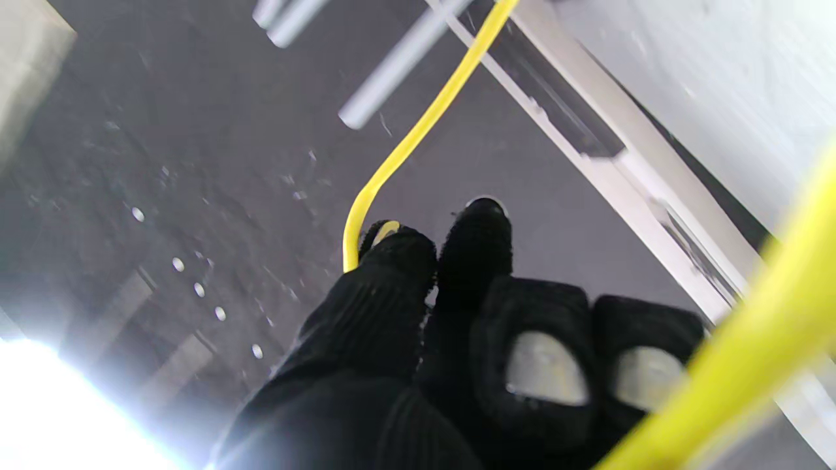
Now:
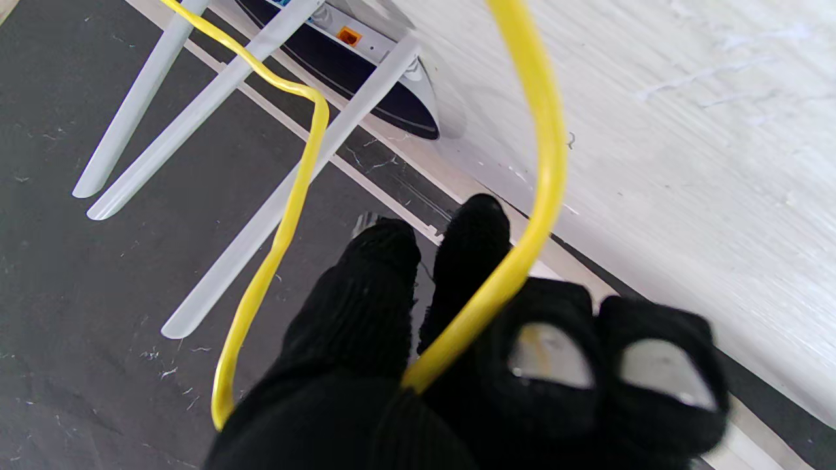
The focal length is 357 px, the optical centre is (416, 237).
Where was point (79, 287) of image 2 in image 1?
[231, 121]
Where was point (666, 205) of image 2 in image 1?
[790, 83]
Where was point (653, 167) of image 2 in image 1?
[786, 34]
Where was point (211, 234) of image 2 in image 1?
[332, 86]
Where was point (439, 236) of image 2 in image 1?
[539, 113]
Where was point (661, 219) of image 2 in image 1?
[782, 100]
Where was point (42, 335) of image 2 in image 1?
[206, 156]
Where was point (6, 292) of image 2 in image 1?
[180, 118]
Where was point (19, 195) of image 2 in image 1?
[185, 36]
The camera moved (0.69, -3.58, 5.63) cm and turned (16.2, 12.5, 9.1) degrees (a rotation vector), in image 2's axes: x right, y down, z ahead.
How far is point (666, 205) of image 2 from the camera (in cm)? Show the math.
Match in image 1: (790, 83)
Lens distortion: too large to triangulate
Depth: about 22.3 cm
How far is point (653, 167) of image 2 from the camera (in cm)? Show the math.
Match in image 1: (786, 34)
Lens distortion: too large to triangulate
Depth: about 19.8 cm
